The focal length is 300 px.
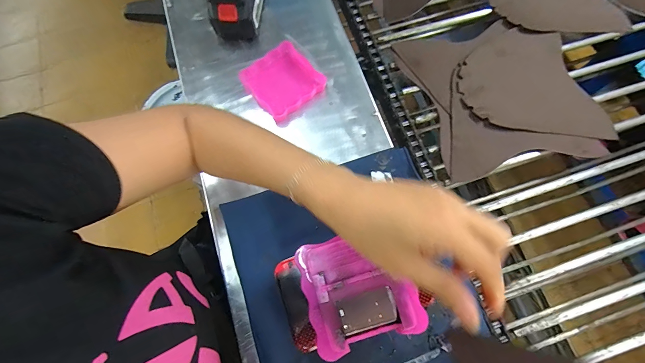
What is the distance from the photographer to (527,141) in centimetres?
49.6

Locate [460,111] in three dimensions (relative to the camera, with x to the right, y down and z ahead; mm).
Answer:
(230, -117, 506)

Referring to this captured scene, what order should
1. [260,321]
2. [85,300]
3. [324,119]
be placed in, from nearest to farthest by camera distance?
[85,300] < [260,321] < [324,119]

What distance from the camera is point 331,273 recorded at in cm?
29.9

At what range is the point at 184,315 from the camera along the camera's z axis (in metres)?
0.24

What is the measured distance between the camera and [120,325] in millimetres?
200

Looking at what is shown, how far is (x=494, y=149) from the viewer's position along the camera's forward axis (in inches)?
19.27

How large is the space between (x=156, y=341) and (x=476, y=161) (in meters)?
0.47

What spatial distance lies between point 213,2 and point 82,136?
1.172 ft

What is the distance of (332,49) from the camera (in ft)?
1.73

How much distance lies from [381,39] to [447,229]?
470mm

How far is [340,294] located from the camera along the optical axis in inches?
11.56

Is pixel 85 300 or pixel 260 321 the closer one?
pixel 85 300

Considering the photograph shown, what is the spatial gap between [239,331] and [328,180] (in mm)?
284

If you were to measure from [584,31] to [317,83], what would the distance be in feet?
1.67

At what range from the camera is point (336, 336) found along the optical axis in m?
0.28

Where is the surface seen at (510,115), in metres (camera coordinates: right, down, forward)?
(0.310, -0.109, 0.503)

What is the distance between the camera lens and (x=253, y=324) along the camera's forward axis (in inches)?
15.91

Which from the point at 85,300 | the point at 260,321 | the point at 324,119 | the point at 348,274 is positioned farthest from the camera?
the point at 324,119

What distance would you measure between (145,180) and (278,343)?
26.8 centimetres

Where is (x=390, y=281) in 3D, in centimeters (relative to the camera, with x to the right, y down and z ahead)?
(6.7, 9.7, 29.6)

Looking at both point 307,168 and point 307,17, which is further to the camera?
point 307,17

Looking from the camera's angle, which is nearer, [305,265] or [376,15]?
[305,265]
